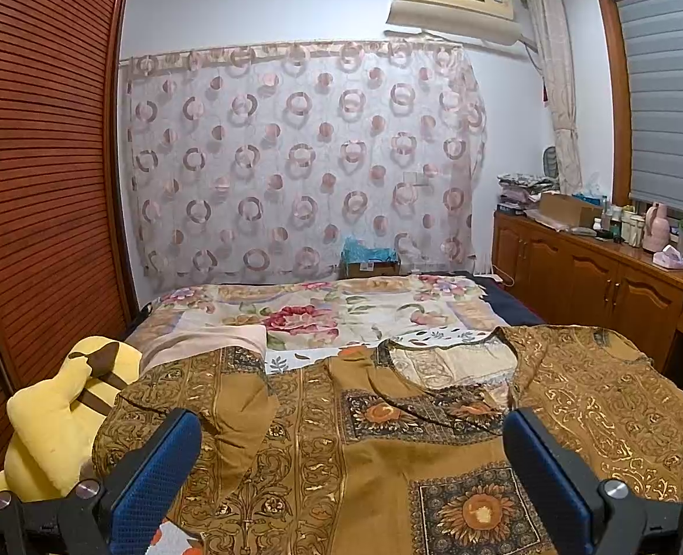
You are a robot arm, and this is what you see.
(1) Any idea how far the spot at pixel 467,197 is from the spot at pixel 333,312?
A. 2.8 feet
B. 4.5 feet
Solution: B
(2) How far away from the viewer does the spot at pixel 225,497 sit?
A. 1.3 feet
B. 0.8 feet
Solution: B
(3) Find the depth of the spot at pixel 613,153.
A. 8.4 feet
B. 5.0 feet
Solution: B
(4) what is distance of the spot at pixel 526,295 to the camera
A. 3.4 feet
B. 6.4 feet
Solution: B
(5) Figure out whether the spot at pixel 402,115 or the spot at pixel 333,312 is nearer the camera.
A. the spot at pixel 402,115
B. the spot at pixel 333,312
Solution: B
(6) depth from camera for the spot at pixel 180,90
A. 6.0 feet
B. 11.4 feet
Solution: A
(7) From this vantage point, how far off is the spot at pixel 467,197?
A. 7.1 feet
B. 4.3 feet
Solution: A
